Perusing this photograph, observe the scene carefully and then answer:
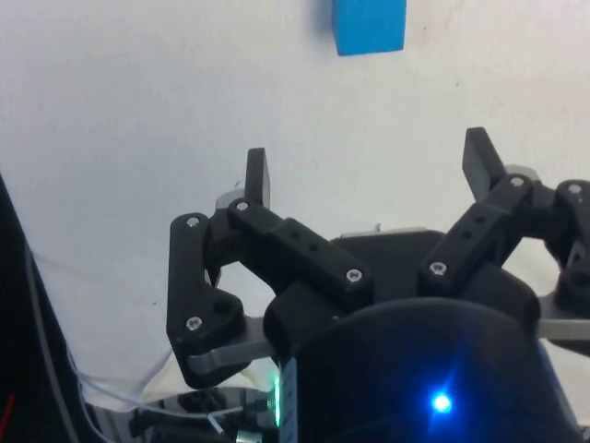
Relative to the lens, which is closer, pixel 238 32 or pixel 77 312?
pixel 238 32

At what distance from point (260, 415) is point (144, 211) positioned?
37.9 centimetres

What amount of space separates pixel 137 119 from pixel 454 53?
11.18 inches

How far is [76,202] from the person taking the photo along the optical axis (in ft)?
1.885

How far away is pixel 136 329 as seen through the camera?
71.6 cm

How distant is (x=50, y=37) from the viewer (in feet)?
1.504

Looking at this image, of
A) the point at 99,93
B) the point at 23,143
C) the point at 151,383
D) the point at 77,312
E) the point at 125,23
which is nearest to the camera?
the point at 125,23

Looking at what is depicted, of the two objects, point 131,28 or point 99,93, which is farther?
point 99,93

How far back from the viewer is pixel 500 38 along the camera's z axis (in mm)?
469

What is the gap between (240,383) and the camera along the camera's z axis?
774 mm

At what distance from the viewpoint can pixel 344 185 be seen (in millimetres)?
567

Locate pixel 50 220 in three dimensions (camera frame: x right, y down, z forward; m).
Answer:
(-0.257, -0.012, 0.590)

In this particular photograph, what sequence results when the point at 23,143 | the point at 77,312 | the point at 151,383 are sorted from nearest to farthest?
the point at 23,143, the point at 77,312, the point at 151,383

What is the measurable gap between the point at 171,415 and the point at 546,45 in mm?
675

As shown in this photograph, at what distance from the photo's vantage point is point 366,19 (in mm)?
401

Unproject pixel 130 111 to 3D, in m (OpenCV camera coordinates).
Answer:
(-0.149, -0.108, 0.506)

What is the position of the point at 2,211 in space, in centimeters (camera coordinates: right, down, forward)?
(-32.2, -2.1, 62.0)

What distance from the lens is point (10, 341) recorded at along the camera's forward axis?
1051mm

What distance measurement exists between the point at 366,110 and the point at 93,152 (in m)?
0.259

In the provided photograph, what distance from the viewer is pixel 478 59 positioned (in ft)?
1.579

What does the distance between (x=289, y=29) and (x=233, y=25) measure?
4.6 centimetres

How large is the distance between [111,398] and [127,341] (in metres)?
0.127
